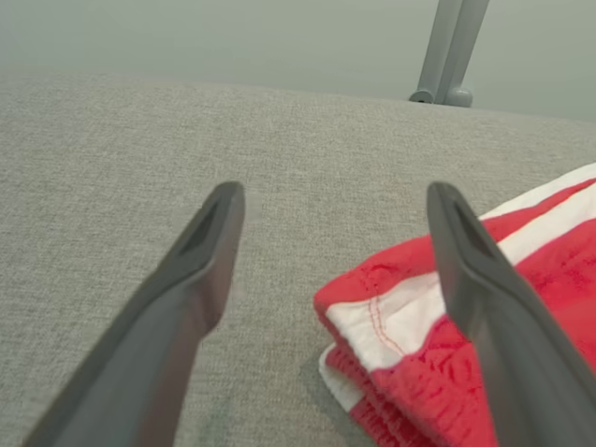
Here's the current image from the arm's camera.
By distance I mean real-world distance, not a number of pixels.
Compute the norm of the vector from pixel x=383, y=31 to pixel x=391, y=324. 531 mm.
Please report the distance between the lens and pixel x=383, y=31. 587 mm.
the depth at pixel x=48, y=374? 163 mm.
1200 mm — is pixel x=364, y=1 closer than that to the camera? Yes.
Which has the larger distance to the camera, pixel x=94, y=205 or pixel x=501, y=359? Pixel x=94, y=205.
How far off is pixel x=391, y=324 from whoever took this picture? 151 mm.
